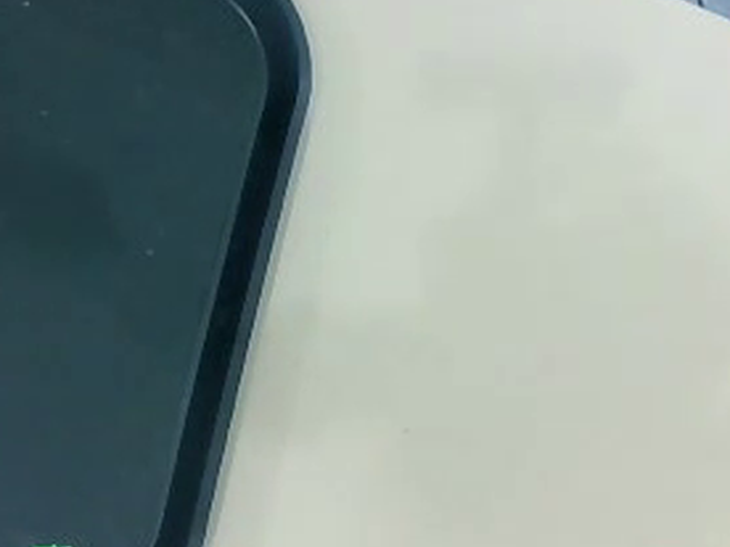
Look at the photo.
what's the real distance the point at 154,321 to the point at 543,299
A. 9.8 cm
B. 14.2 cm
B
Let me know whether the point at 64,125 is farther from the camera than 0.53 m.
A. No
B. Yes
A
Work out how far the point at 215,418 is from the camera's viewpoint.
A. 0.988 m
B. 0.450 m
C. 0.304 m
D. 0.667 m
C
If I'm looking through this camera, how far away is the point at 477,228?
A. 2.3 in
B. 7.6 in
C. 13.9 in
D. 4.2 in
C
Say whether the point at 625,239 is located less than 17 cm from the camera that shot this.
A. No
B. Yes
A
